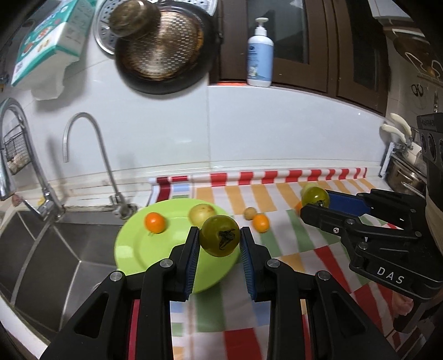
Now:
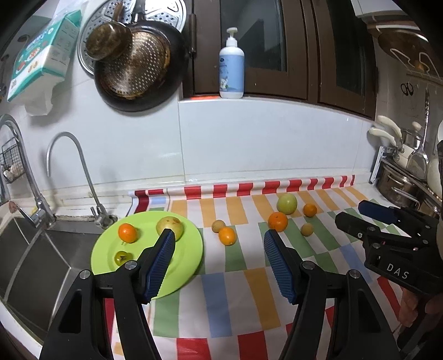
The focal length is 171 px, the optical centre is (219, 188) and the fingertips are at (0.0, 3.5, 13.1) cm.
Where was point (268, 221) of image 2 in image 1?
[296, 209]
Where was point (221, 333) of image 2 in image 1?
[265, 320]
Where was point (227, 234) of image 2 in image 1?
[262, 221]
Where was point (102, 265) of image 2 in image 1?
[127, 259]
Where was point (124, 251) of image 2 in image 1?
[151, 242]
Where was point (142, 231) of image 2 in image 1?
[169, 221]
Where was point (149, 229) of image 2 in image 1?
[177, 218]
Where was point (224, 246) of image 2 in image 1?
[258, 233]
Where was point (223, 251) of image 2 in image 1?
[258, 238]
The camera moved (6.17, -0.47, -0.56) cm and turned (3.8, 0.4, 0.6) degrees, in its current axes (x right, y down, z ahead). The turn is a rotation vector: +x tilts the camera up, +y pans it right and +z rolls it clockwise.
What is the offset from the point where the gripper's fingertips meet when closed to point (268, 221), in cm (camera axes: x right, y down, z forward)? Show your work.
In image 1: (296, 209)
Lens distortion: too large to triangulate
Depth ≈ 33.5 cm
Right of the camera ≈ 10.1 cm
Down from the camera ≈ 6.9 cm
From the fingertips = (right, down, depth) − fingertips = (10.1, 6.9, 33.5) − (0.0, 3.5, 13.1) = (10.1, 3.4, 20.4) cm
Between the fingers? no
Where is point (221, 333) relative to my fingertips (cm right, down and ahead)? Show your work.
In image 1: (265, 320)
Lens distortion: too large to triangulate
Depth ≈ 16.4 cm
Right of the camera ≈ 0.2 cm
Down from the camera ≈ 19.0 cm
From the fingertips = (right, down, depth) − fingertips = (0.2, 19.0, 16.4) − (0.0, 3.5, 13.1) = (0.2, 15.5, 3.3) cm
Between the fingers? no
